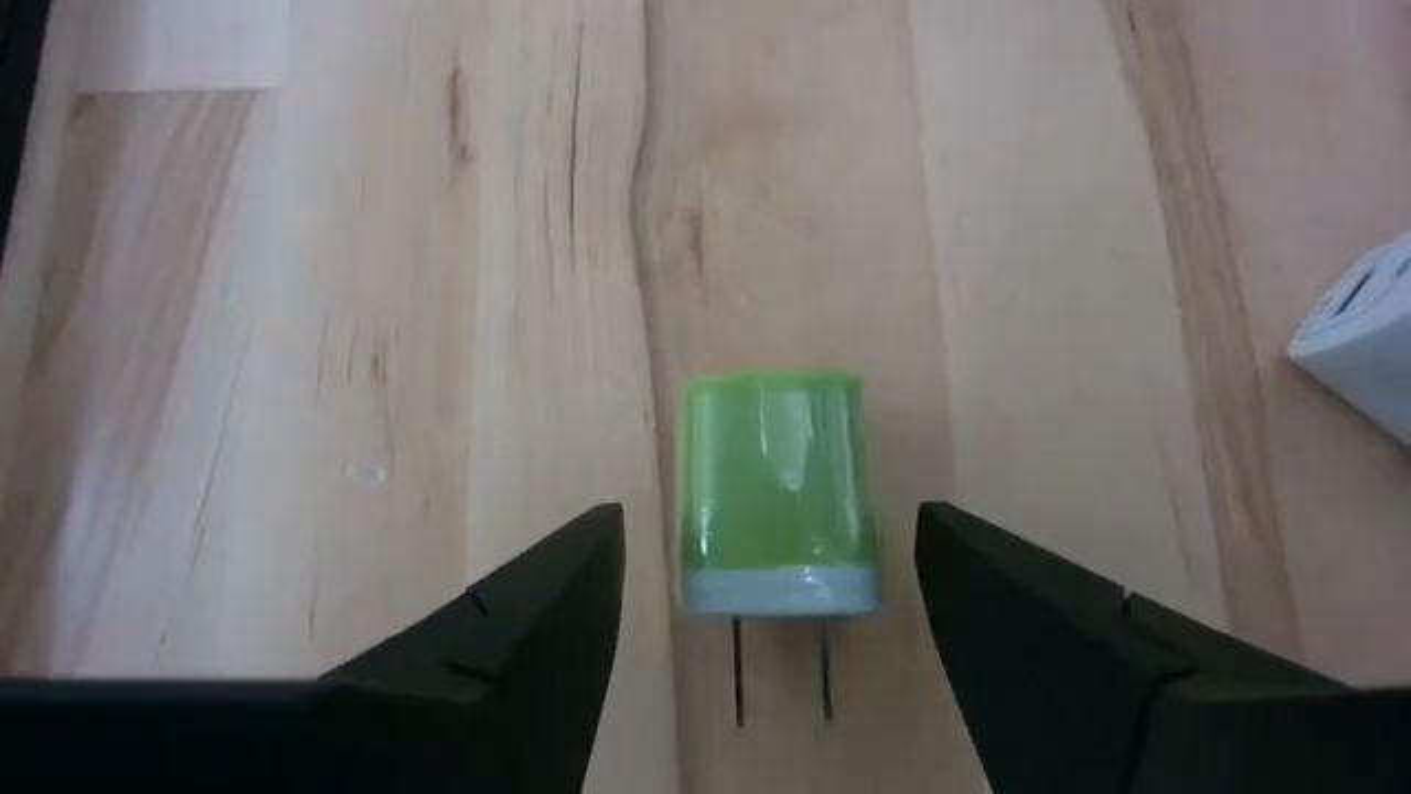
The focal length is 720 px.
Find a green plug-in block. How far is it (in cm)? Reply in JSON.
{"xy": [768, 497], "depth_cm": 9.8}
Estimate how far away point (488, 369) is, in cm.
13.4
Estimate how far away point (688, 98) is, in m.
0.14
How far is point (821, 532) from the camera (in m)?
0.10
